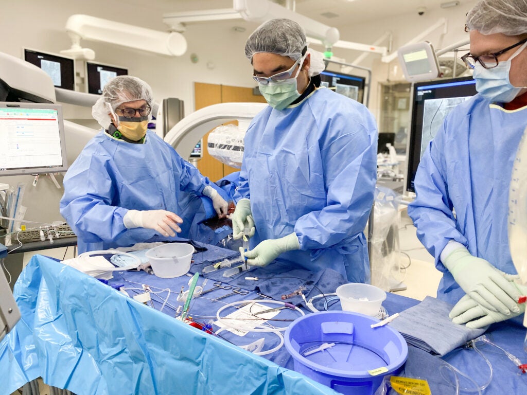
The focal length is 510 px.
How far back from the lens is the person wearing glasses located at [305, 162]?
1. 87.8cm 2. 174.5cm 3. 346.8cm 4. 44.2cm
2
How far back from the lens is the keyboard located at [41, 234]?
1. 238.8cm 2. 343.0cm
1
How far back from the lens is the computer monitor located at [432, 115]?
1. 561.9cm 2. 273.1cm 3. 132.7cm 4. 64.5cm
2
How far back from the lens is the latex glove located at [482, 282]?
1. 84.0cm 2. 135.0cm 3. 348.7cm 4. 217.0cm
2
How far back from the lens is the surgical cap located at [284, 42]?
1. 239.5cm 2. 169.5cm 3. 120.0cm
2
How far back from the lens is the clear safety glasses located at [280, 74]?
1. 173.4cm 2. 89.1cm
1
